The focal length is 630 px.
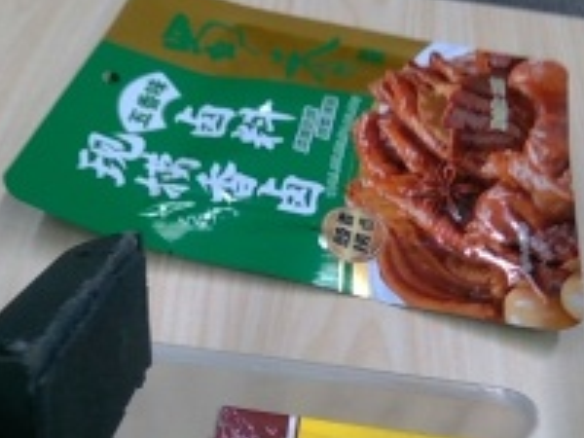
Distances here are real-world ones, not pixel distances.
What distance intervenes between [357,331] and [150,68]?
15.5 centimetres

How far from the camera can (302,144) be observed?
27.3 cm

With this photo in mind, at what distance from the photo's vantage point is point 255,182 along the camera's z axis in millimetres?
258

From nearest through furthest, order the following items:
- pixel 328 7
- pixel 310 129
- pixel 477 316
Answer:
pixel 477 316 → pixel 310 129 → pixel 328 7

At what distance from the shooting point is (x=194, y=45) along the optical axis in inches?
12.29

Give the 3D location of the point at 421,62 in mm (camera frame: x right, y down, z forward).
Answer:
(66, -79, 318)

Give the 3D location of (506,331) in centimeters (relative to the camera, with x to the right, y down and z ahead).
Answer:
(8.4, 4.4, 24.2)

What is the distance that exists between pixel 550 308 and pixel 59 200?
7.45 inches

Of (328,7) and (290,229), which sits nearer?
(290,229)

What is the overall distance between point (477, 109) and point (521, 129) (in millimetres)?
22

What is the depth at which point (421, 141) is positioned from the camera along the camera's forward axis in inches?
11.01

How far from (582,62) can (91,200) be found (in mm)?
265

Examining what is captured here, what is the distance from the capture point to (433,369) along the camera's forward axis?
0.23 meters

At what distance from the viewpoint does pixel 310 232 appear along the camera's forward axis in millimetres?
246

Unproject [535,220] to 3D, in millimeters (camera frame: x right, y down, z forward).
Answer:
(102, 1, 260)

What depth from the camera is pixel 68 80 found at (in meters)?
0.30

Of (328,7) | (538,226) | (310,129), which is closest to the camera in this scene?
(538,226)

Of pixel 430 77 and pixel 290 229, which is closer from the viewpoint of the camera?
pixel 290 229

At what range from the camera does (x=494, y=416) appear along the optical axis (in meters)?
0.13

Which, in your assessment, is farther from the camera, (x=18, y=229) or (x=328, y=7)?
(x=328, y=7)

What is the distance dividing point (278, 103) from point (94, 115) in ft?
0.26

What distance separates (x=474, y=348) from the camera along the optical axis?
23.7 centimetres

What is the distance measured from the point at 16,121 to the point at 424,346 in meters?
0.20
